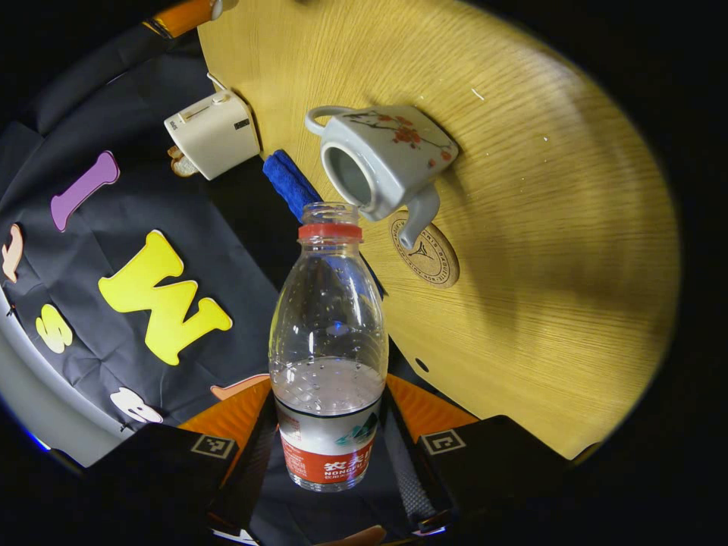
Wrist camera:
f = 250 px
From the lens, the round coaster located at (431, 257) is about 25 cm away.
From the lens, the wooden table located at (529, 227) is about 13 cm away.
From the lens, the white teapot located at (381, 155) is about 10 cm away.
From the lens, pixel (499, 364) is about 26 cm away.
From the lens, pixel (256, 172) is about 51 cm away.
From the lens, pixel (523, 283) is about 16 cm away.
